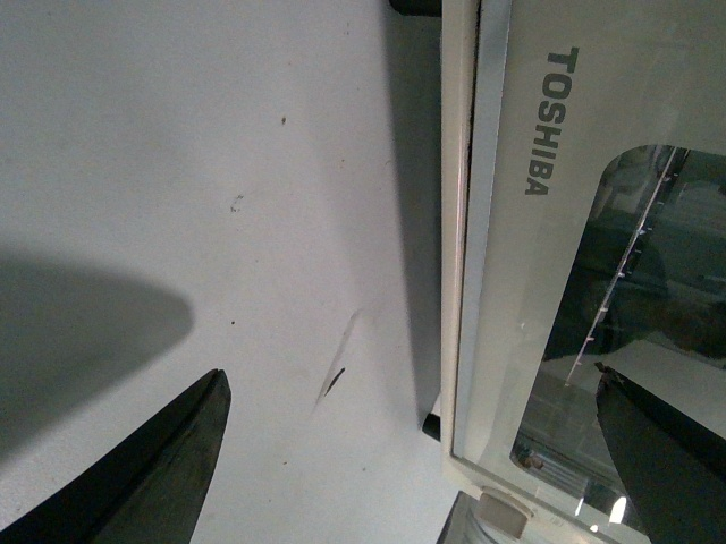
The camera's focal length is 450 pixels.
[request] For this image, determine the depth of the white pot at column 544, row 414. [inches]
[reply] This photo doesn't show any white pot.
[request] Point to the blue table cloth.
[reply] This photo doesn't show any blue table cloth.
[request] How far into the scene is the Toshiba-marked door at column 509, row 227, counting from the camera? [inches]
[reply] Roughly 5.1 inches.
